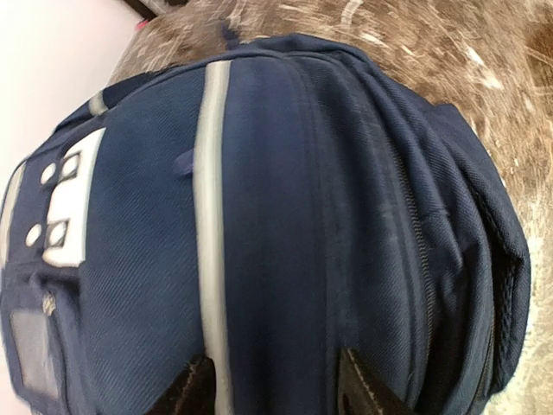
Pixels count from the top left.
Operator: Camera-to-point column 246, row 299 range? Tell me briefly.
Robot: 11.0 centimeters.
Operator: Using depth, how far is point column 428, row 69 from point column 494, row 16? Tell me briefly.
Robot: Close to 9.3 centimeters.
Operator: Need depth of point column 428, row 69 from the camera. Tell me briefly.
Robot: 18.4 centimeters, roughly.
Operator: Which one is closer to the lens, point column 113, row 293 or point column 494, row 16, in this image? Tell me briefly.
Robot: Looks like point column 113, row 293.
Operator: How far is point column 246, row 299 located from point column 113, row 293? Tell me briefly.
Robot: Looks like 7.5 centimeters.
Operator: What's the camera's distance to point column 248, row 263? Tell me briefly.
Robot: Its depth is about 11.4 centimeters.
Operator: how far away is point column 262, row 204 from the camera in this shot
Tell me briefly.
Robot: Estimated at 11.9 centimeters.
